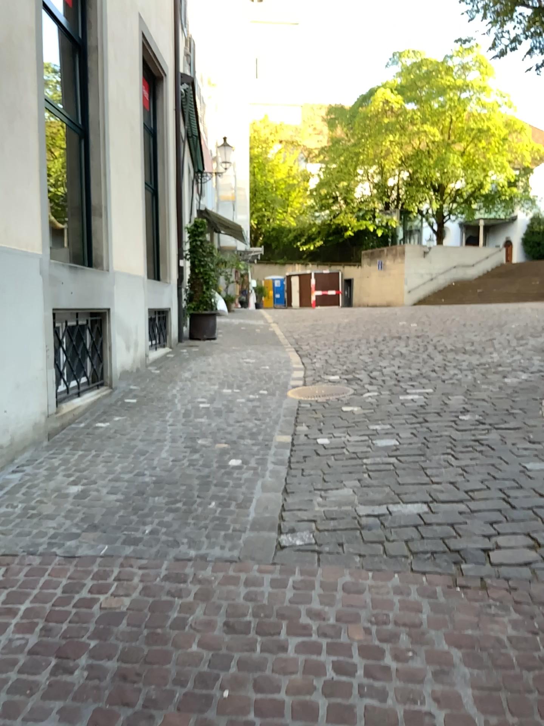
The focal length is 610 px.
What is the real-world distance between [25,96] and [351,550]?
352 cm

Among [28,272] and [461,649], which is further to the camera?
[28,272]

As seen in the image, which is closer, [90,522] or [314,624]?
[314,624]

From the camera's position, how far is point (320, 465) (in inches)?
160

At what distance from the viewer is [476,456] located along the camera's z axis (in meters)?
4.13

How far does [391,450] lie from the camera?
14.1 ft

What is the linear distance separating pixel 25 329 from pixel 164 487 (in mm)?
1566

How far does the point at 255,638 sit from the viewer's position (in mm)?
2219

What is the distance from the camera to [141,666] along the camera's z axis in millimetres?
2070

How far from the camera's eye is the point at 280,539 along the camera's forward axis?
303 cm

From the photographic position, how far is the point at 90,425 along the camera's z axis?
16.3 feet

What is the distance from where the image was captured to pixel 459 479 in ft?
12.3

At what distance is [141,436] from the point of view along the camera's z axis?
468 cm

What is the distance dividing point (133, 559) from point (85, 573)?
0.23 meters

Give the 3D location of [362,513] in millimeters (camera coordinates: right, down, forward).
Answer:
(501, 863, 3314)

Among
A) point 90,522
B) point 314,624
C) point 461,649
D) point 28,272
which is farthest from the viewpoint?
point 28,272

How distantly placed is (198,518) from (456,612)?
4.69 feet

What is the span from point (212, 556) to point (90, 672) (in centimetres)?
89

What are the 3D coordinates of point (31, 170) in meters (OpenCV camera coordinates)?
(-1.63, -1.26, 4.14)

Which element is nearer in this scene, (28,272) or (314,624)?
(314,624)

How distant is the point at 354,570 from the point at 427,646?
1.94ft

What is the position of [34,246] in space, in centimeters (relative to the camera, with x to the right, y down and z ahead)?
(-166, -76, 425)

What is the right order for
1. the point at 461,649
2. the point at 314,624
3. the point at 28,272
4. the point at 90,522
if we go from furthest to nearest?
1. the point at 28,272
2. the point at 90,522
3. the point at 314,624
4. the point at 461,649
